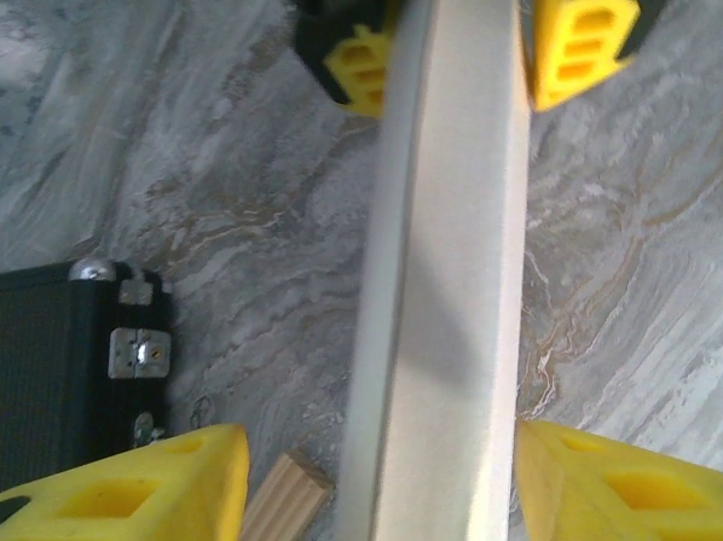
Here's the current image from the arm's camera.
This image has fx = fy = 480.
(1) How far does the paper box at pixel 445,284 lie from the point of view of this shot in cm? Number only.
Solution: 8.8
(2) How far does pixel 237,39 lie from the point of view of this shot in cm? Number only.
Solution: 33.3
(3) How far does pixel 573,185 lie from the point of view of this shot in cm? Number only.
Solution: 22.8
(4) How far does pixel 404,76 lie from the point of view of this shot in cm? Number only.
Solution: 10.3
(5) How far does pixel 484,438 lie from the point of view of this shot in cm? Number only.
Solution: 8.3
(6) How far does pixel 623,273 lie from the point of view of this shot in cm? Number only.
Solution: 21.2
